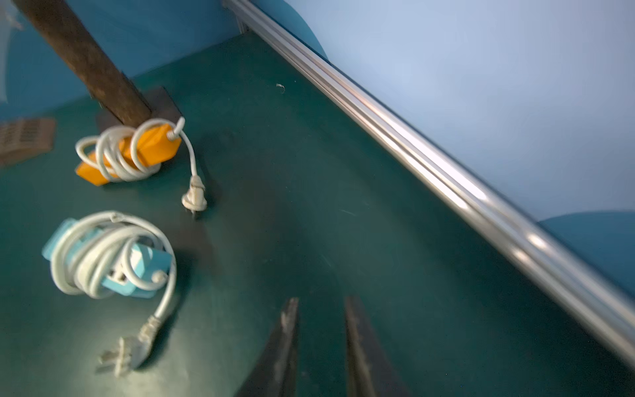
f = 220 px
* **camera range to the spot at pixel (232, 43):** 640 mm
* **the spot at pixel (510, 192) depth (from camera):** 279 mm
* **range the spot at pixel (420, 57) to the spot at pixel (147, 38):** 648 mm
* **the spot at pixel (143, 337) distance from lens:** 260 mm
